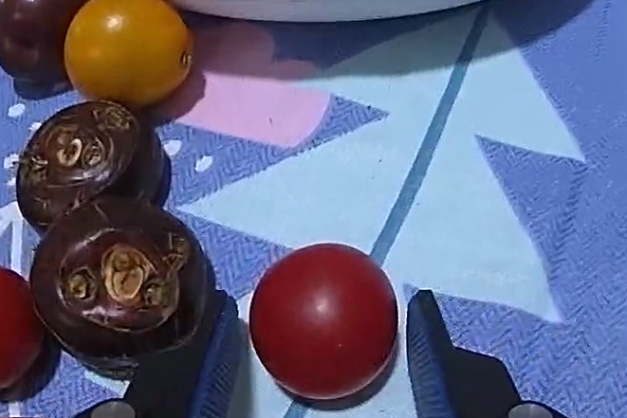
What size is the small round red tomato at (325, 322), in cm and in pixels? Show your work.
Real span ≈ 3.1 cm
Opposite edges: (288, 254), (363, 390)
Apparent span = sqrt((363 - 288)^2 + (390 - 254)^2) = 155 px
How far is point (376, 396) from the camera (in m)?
0.119
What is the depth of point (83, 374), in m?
0.126
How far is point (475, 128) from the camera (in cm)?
16.5
